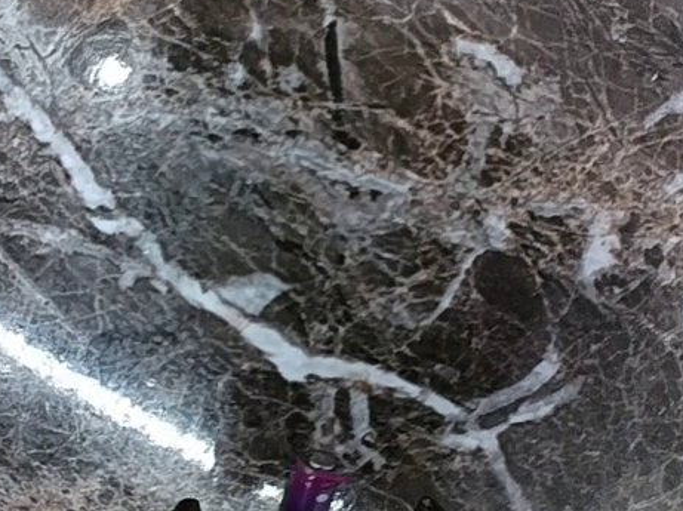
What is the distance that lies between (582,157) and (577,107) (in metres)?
0.01

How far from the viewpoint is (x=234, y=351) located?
4.04 inches

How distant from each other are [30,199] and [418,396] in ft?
0.31

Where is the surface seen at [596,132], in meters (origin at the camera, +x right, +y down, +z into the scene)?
(0.055, -0.026, 0.098)

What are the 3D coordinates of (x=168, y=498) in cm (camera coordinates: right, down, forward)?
(-4.1, 5.9, 10.7)

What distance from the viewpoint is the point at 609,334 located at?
0.10 meters

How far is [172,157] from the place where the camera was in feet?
0.32

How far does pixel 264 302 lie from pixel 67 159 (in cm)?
5.3

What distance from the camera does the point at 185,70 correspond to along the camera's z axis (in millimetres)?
95

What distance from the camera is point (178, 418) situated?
0.10 m

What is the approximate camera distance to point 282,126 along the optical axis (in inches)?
3.82

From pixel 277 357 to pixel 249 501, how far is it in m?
0.04

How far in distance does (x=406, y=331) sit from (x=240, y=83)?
0.197 ft

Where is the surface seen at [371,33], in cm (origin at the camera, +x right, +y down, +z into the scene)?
(0.6, -4.4, 9.5)

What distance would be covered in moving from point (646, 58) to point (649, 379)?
2.97 inches

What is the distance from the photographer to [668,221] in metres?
0.10

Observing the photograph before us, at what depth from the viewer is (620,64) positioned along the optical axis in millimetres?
96

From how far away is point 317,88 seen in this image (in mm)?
96
